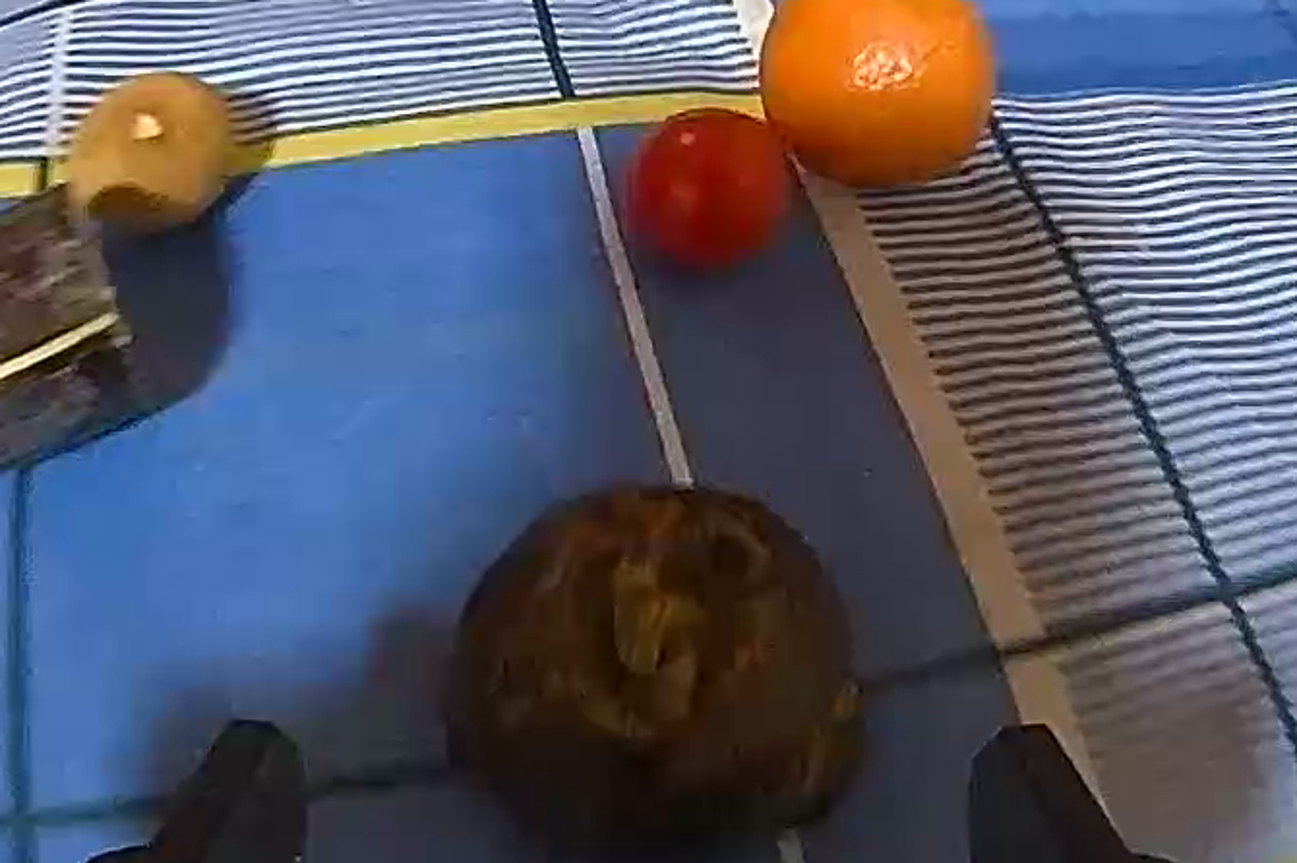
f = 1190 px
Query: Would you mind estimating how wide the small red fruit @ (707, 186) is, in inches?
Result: 1.0
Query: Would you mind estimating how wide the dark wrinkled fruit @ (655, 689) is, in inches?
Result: 1.8
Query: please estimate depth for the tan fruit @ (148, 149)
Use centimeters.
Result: 16.8
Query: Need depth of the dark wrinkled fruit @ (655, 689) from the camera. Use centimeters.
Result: 12.5
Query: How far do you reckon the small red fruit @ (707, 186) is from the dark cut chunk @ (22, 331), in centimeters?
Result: 9.9
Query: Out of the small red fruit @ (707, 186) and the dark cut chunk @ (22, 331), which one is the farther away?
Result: small red fruit
